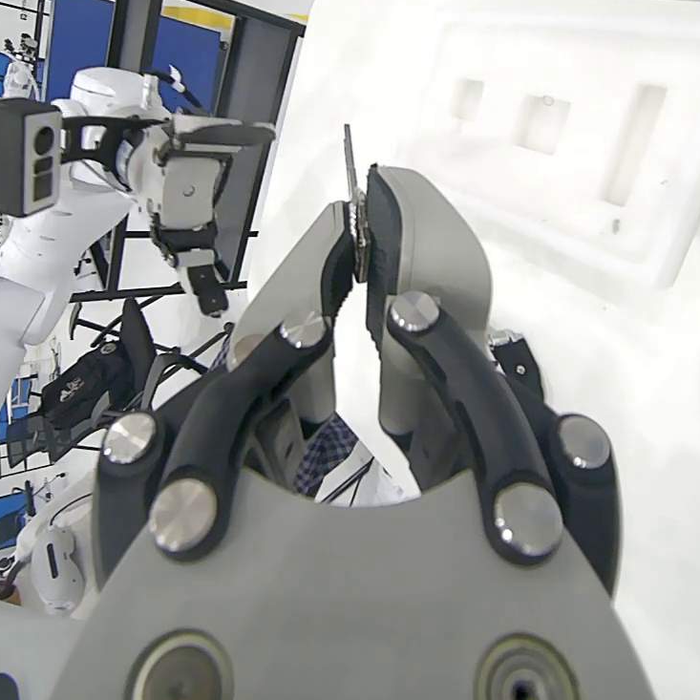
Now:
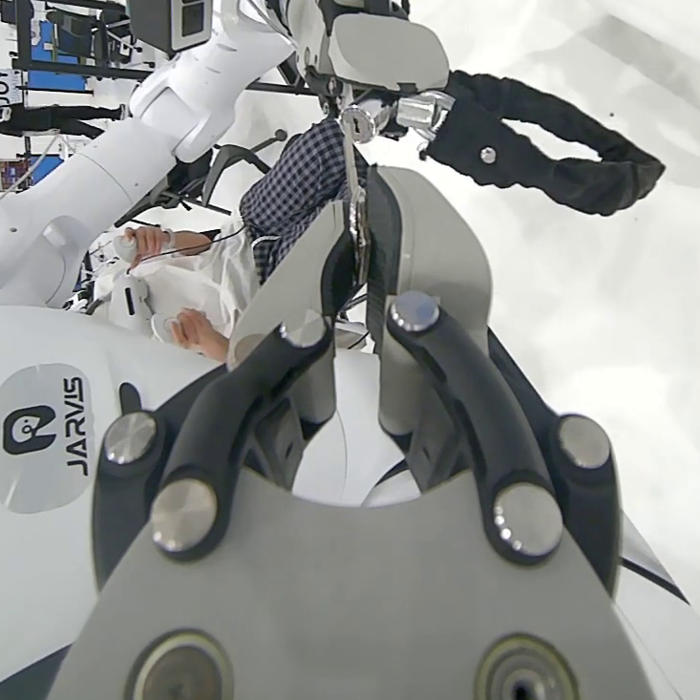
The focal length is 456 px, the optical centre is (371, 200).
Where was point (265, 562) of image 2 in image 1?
on the gripper
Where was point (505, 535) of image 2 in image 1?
on the gripper
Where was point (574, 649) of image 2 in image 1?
on the gripper
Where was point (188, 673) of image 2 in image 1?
on the gripper
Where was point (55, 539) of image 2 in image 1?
out of view
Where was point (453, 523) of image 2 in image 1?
on the gripper
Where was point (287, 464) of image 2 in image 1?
on the gripper
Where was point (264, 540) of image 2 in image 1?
on the gripper
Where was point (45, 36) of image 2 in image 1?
out of view
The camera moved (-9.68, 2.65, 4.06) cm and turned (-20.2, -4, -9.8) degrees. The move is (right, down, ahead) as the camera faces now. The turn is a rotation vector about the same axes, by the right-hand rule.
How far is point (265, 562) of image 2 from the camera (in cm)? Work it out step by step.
Same point in image 1: it moves with the camera, so can't triangulate
Depth ≈ 5.2 cm
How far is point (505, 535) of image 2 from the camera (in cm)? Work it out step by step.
Same point in image 1: it moves with the camera, so can't triangulate
Depth ≈ 5.2 cm
